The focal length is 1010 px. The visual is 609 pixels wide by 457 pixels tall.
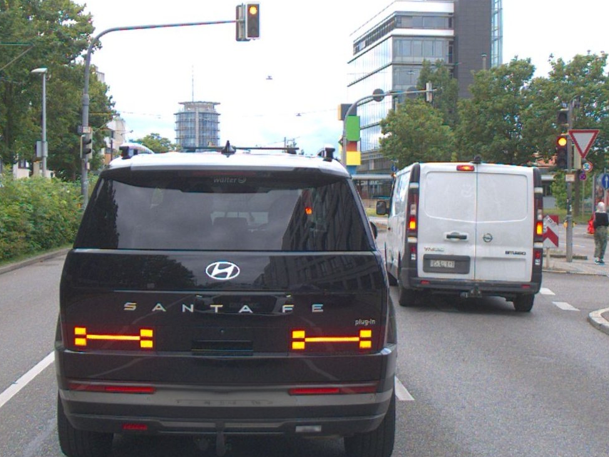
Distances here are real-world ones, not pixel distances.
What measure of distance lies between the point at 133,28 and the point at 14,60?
70.7 ft

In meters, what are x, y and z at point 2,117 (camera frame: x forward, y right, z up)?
(45.71, -13.88, 4.85)

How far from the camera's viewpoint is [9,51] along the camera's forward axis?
1633 inches

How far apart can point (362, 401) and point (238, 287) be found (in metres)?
0.81

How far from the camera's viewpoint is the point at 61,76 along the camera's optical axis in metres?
57.0

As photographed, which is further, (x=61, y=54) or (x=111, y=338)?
(x=61, y=54)

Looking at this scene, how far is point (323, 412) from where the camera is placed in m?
4.99

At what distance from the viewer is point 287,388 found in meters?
4.79

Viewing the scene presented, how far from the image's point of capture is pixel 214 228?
6.93 meters

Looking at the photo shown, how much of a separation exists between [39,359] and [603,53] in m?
55.6

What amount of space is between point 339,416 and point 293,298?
614 millimetres

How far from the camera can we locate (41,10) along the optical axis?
48.0 m

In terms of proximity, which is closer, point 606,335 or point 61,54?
point 606,335

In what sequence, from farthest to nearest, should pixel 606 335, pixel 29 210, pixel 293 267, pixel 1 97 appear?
pixel 1 97, pixel 29 210, pixel 606 335, pixel 293 267

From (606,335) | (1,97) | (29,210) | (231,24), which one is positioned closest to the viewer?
(606,335)

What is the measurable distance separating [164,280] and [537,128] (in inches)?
2265

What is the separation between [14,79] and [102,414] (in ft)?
140

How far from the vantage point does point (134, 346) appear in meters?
4.87

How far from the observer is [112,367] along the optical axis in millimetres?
4918

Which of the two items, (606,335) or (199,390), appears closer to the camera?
(199,390)

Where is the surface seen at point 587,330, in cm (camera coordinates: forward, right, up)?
(1191, 328, -112)

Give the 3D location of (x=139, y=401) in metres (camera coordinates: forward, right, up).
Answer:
(4.86, -0.79, -0.79)

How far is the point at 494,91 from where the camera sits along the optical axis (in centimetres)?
6698
